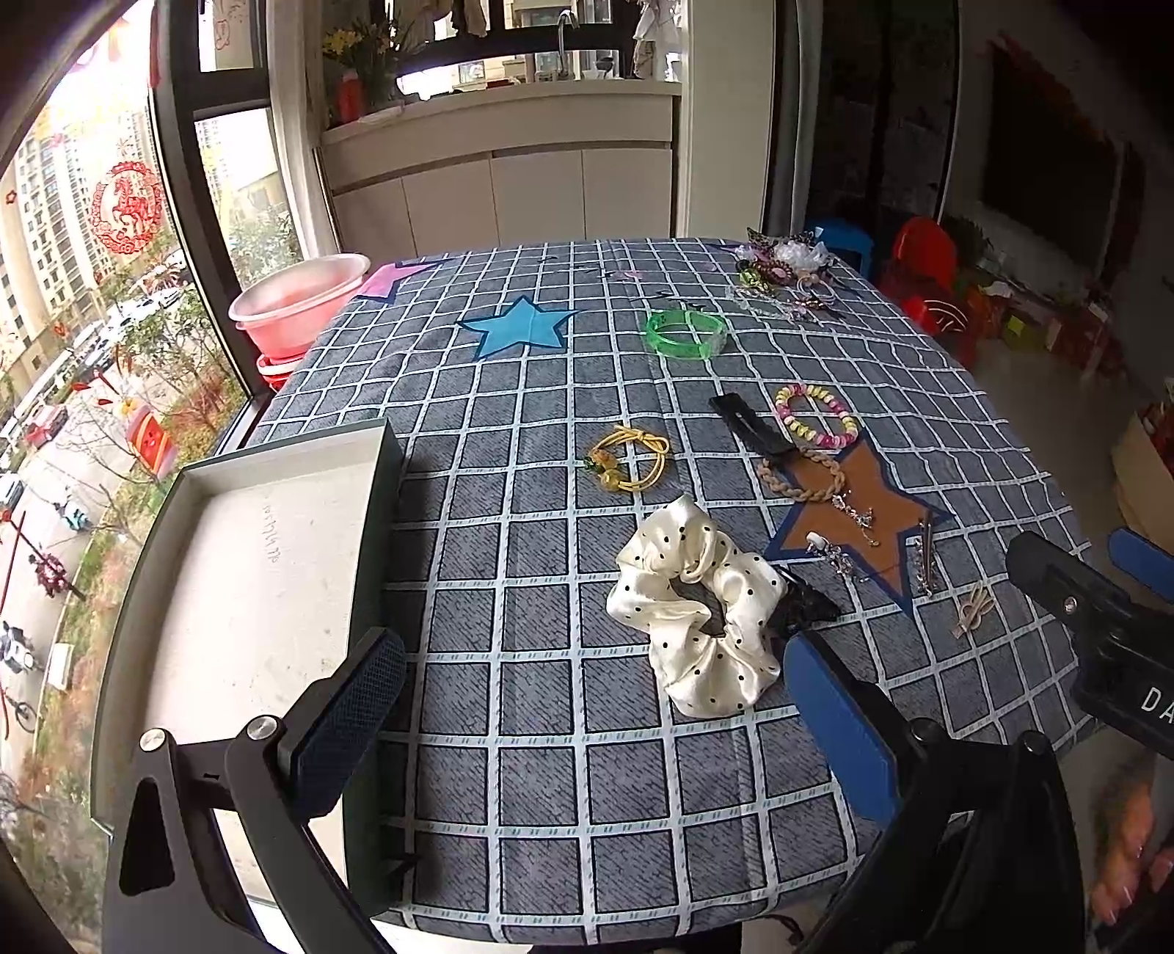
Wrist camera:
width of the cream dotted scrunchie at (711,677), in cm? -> It measures about 6.8 cm.
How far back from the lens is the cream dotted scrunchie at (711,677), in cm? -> Roughly 18.0 cm.
